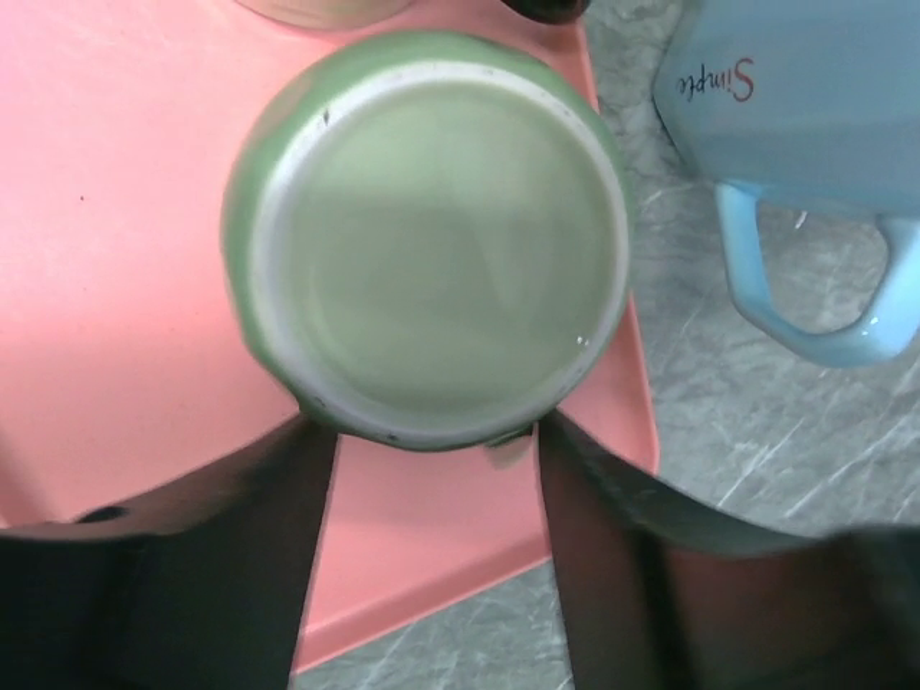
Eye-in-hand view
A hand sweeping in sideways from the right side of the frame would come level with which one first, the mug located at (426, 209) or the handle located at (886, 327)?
The handle
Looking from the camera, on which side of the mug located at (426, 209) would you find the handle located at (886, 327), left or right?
Right
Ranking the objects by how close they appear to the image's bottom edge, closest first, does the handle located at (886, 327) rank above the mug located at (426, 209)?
Yes
